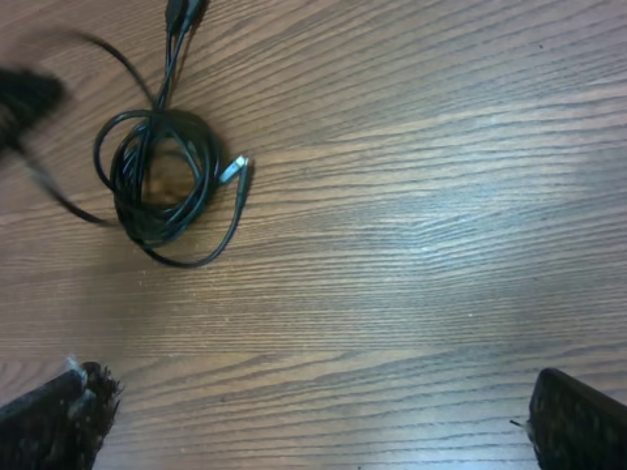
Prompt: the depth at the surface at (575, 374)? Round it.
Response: 0.27 m

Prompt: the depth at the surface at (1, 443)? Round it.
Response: 0.06 m

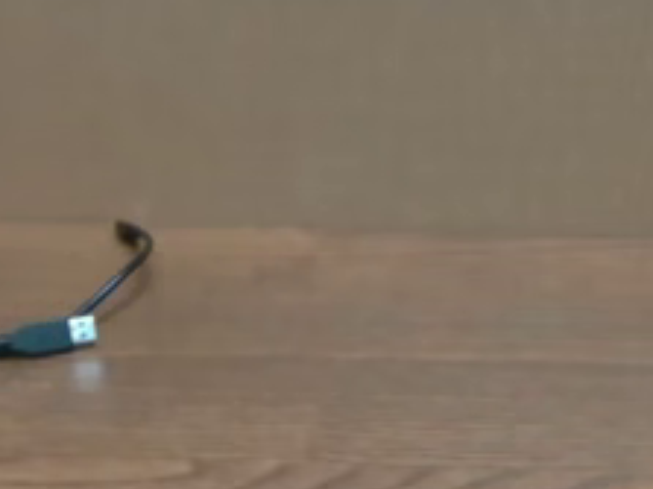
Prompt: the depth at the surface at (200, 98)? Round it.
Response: 0.61 m

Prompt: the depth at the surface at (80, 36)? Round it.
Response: 0.60 m

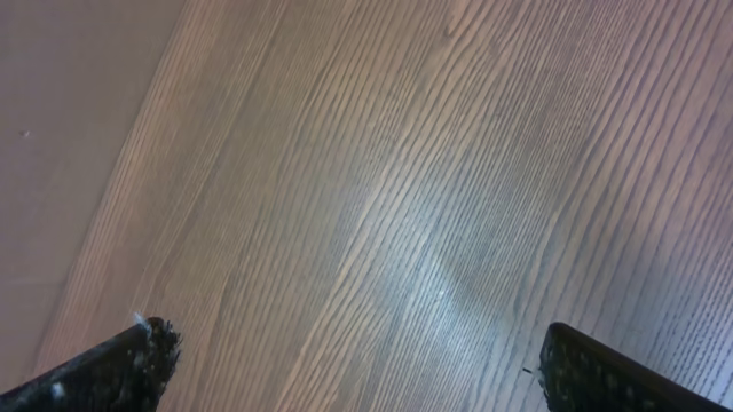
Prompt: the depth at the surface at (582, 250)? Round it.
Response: 0.32 m

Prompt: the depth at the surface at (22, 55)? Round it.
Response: 0.40 m

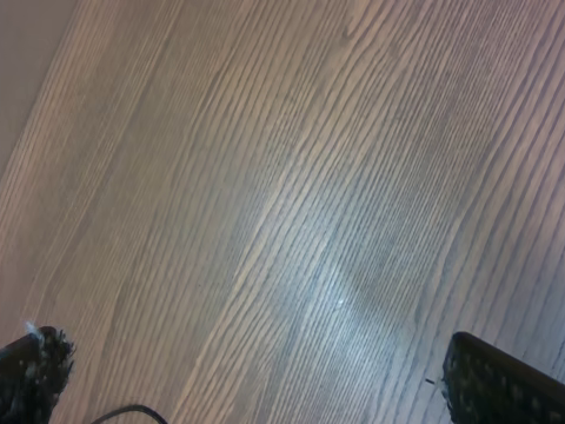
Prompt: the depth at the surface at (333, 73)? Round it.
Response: 0.39 m

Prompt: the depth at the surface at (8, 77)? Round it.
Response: 0.47 m

